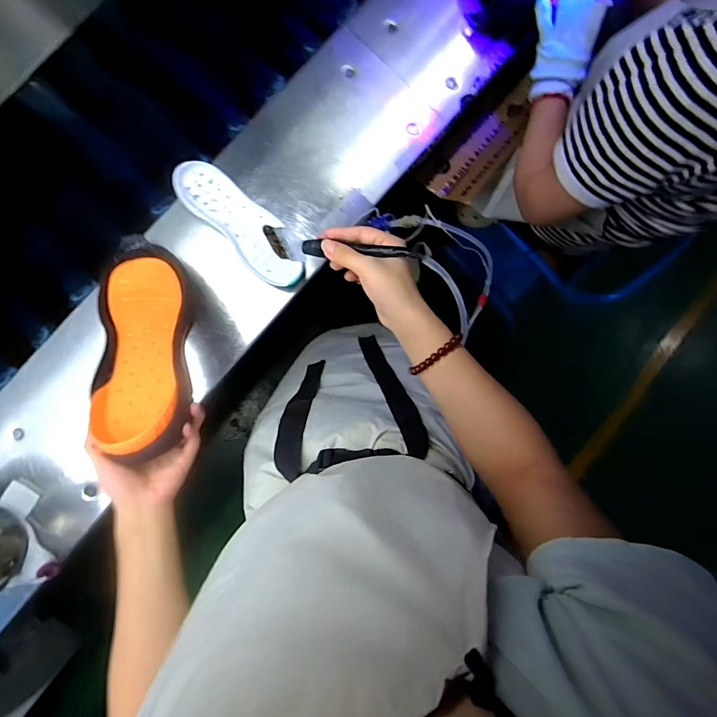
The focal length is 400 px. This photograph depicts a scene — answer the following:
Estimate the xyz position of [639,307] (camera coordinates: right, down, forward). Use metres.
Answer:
(0.982, -0.183, 1.359)

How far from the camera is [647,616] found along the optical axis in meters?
0.160

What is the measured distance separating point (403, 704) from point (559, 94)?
29.07 inches

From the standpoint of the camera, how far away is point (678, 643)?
0.491 feet

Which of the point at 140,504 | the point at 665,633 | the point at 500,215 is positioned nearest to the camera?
the point at 665,633

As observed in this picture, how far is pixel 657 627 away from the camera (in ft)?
0.510

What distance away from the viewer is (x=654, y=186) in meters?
0.443

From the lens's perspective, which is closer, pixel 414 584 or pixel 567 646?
pixel 567 646

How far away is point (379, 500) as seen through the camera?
26.1cm

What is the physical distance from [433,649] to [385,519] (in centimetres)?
7.5

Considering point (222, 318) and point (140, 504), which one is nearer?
point (140, 504)

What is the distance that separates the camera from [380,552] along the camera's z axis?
21.8 centimetres

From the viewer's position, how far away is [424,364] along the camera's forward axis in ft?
1.198

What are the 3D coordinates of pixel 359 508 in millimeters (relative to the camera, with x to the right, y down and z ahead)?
(1, 93, 254)

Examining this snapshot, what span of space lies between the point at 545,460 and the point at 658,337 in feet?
4.252

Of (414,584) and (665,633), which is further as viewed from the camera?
(414,584)

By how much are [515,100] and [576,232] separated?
298 mm

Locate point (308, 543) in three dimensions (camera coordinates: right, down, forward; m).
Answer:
(-0.029, 0.108, 0.243)

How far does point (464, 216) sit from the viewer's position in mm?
1137

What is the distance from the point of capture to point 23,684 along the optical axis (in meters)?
1.000

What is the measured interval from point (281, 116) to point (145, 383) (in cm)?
45.7

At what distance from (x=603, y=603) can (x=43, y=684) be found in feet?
4.596

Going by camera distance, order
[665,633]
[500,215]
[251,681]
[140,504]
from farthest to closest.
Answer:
[500,215] > [140,504] > [251,681] > [665,633]
